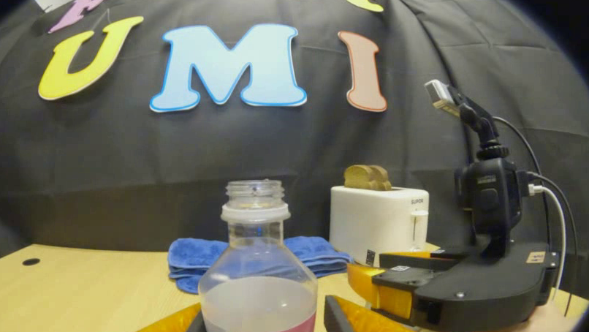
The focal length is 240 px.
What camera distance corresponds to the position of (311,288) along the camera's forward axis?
0.104m

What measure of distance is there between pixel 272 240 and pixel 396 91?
2.238ft

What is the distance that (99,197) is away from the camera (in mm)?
406

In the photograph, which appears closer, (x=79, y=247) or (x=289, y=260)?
(x=289, y=260)

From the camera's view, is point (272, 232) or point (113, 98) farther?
point (113, 98)

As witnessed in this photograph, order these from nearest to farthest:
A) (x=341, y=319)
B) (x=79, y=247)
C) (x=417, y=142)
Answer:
1. (x=341, y=319)
2. (x=79, y=247)
3. (x=417, y=142)

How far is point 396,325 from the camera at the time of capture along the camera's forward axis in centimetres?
8.3

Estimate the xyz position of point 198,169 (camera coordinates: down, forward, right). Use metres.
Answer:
(0.004, 0.478, -0.208)

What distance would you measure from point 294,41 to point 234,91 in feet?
0.832

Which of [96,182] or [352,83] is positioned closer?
[96,182]

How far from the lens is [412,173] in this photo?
0.591 metres

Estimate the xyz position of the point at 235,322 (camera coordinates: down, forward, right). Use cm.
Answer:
(8.1, 8.2, -2.5)

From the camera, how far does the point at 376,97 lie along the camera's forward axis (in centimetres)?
58.6

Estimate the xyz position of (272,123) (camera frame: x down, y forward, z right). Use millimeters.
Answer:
(-110, 526, -49)

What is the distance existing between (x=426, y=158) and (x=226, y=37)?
26.43 inches

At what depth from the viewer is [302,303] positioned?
0.095 metres

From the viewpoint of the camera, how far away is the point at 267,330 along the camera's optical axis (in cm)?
8.2

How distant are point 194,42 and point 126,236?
601mm

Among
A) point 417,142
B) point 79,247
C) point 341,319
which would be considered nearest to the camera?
point 341,319

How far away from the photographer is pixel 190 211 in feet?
1.544

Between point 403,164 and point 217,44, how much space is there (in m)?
0.610

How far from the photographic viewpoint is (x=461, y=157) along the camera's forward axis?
2.085ft

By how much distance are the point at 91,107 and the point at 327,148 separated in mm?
639
